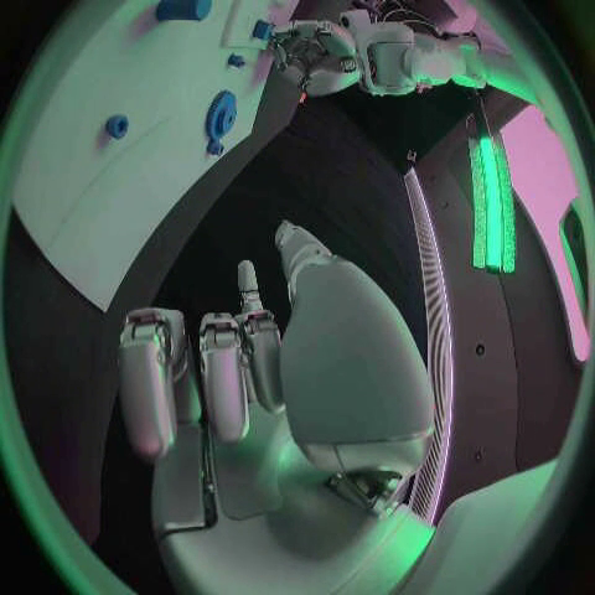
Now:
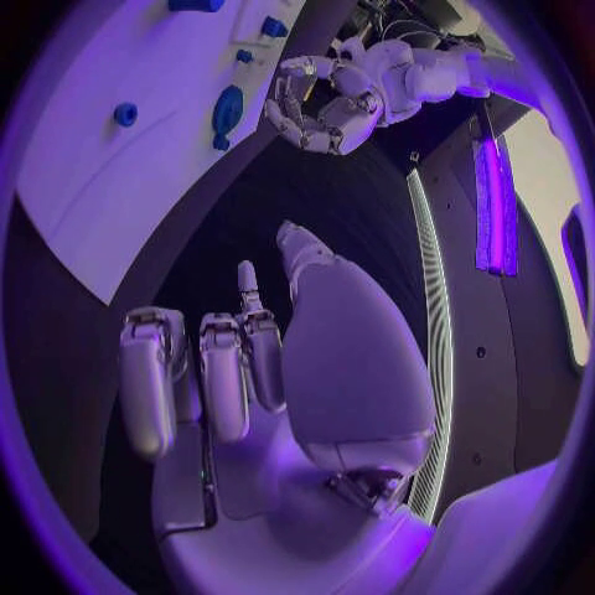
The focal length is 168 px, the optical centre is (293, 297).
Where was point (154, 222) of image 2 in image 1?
[149, 228]
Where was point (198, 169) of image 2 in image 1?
[193, 174]
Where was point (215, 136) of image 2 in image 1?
[208, 142]
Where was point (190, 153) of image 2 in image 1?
[184, 159]
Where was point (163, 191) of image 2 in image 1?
[157, 197]
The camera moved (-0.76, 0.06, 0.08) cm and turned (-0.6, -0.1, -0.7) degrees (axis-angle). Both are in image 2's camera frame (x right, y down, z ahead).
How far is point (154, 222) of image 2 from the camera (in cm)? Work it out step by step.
Match in image 1: (149, 228)
Lens distortion: too large to triangulate
Depth ≈ 15.6 cm
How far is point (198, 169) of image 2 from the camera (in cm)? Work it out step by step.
Match in image 1: (193, 174)
Lens distortion: too large to triangulate
Depth ≈ 19.8 cm
